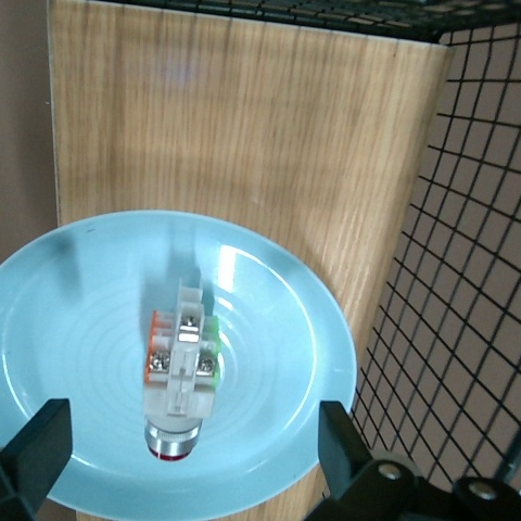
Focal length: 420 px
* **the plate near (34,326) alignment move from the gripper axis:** left 78 mm, up 31 mm
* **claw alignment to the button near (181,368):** left 6 mm, up 20 mm
